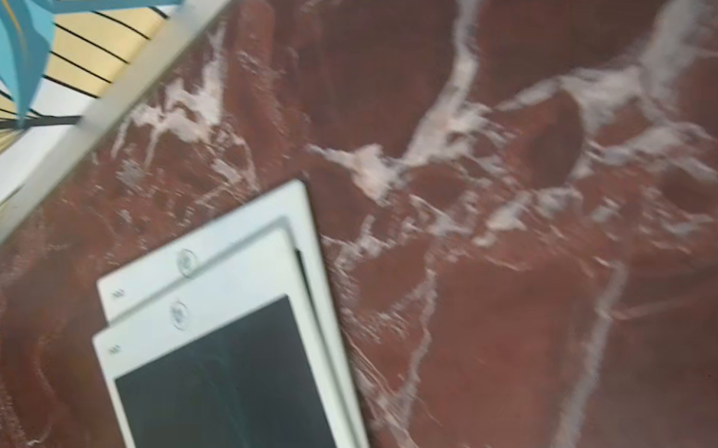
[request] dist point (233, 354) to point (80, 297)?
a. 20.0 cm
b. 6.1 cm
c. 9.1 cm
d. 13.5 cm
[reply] d. 13.5 cm
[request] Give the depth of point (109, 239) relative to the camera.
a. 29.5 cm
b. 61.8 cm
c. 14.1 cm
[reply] a. 29.5 cm
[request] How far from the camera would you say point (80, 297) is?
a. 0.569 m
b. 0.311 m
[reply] b. 0.311 m
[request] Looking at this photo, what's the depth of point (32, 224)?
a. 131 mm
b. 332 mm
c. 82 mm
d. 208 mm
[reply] b. 332 mm
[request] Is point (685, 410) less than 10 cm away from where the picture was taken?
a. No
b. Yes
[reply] a. No
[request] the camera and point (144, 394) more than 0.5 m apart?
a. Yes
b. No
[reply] b. No
